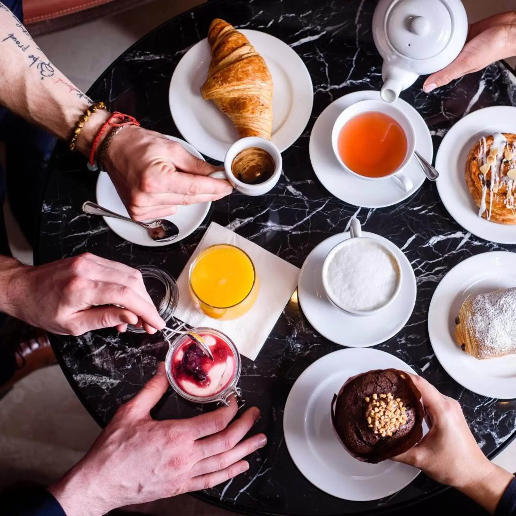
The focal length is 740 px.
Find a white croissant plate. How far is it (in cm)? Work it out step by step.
Location: (216, 121)
Opposite edges: (171, 109), (312, 84)
Size in the image = sqrt((312 - 171)**2 + (109 - 84)**2) = 143 px
Physical size ~ 17.7 cm
Distance from the camera = focal length * physical size / size in the image = 740 * 17.7 / 143 = 91.6 cm
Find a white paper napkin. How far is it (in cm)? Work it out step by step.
Location: (265, 302)
Opposite edges: (231, 231), (254, 358)
Size in the image = sqrt((254 - 231)**2 + (358 - 231)**2) = 129 px
Physical size ~ 15.3 cm
Distance from the camera = focal length * physical size / size in the image = 740 * 15.3 / 129 = 87.8 cm
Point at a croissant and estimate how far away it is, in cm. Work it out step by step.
Location: (239, 81)
Opposite edges: (216, 19), (260, 137)
Size in the image = sqrt((260 - 216)**2 + (137 - 19)**2) = 126 px
Physical size ~ 15.0 cm
Distance from the camera = focal length * physical size / size in the image = 740 * 15.0 / 126 = 88.1 cm
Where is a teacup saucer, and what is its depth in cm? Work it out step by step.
Location: (355, 183)
Opposite edges: (310, 145), (425, 176)
Size in the image = sqrt((425 - 310)**2 + (176 - 145)**2) = 119 px
Physical size ~ 14.6 cm
Distance from the camera = focal length * physical size / size in the image = 740 * 14.6 / 119 = 90.8 cm
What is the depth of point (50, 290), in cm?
81.7
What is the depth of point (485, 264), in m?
0.884
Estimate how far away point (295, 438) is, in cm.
83.4
